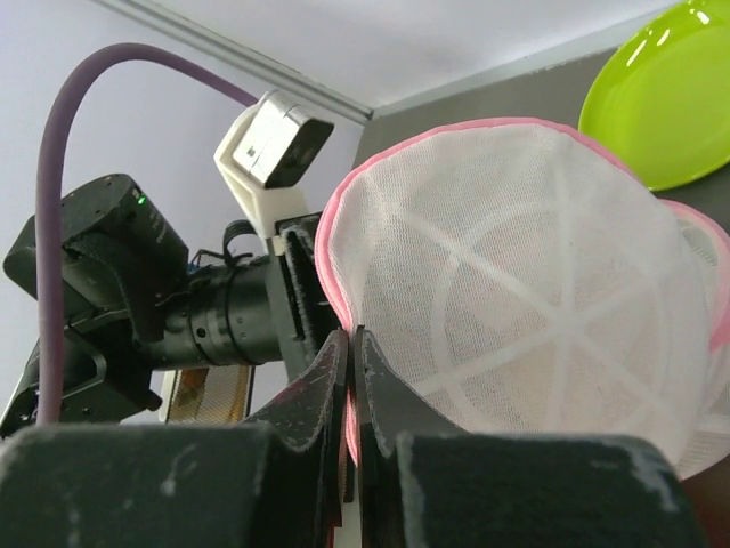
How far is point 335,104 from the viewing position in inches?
33.61

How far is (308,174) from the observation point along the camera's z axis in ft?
2.86

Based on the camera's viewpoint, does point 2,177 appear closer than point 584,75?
No

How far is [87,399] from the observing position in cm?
24.0

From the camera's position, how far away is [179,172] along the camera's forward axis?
30.50 inches

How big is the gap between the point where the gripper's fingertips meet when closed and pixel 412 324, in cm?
2.2

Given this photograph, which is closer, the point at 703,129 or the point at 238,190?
the point at 238,190

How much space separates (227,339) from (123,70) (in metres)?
0.68

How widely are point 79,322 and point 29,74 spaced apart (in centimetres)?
65.0

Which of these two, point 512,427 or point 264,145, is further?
point 264,145

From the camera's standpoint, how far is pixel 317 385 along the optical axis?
0.10m

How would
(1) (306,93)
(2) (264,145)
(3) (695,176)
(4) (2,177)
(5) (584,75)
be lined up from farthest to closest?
(1) (306,93)
(4) (2,177)
(5) (584,75)
(3) (695,176)
(2) (264,145)

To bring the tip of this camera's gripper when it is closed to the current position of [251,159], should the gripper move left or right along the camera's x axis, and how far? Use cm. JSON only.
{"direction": "left", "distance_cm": 5.1}

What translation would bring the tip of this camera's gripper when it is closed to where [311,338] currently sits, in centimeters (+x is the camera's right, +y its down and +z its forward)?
(-1.9, 0.6, 4.7)

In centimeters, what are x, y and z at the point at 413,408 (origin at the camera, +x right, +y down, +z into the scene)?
(0.9, 2.5, 8.4)

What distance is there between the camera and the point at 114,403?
247 mm

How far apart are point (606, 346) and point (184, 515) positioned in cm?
18.2

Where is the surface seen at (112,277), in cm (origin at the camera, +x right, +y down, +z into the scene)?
(-12.2, 0.0, 21.4)

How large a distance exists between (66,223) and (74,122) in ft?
2.05

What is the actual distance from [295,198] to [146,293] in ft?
0.30

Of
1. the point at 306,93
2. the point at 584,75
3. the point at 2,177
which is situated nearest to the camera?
the point at 584,75

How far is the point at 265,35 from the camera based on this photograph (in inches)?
27.87

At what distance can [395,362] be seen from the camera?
153 millimetres

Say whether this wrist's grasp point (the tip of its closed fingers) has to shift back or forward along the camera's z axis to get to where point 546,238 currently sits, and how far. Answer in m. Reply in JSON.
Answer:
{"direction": "forward", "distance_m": 0.021}

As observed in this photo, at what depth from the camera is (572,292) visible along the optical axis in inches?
6.75

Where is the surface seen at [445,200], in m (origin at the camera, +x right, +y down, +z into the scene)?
(0.030, -0.028, 0.164)

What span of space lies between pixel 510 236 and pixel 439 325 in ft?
0.14
